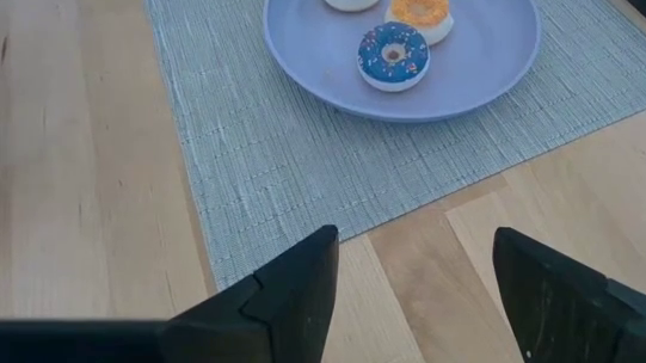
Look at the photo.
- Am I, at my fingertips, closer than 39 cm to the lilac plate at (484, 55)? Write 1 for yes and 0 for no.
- 1
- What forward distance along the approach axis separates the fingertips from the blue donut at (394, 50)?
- I'd say 18.4 cm.
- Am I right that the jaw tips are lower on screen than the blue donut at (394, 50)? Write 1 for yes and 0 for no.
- 1.
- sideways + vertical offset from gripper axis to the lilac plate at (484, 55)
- Move 6.6 cm right and 4.7 cm up.
